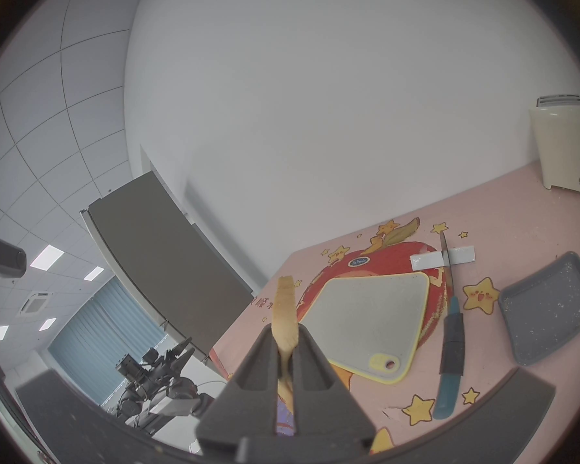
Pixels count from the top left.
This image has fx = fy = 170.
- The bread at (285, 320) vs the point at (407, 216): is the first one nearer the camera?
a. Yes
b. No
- a
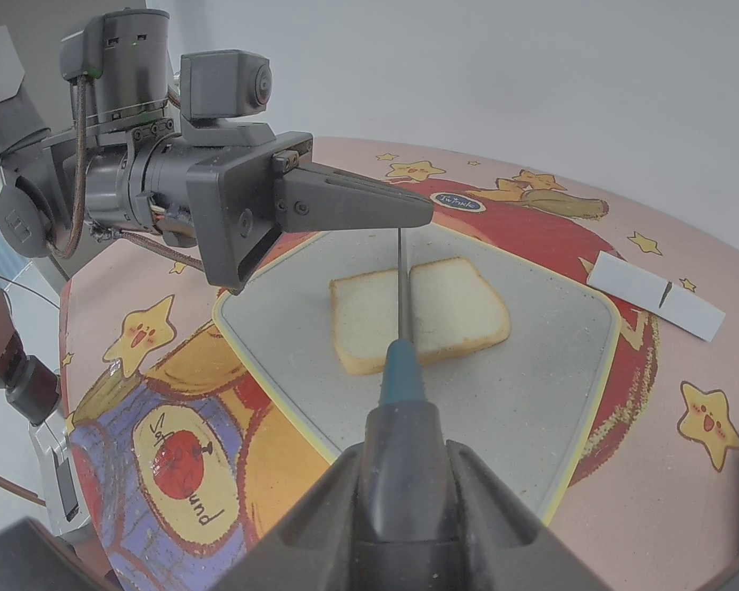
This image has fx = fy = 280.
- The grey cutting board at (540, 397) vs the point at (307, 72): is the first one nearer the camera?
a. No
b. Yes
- b
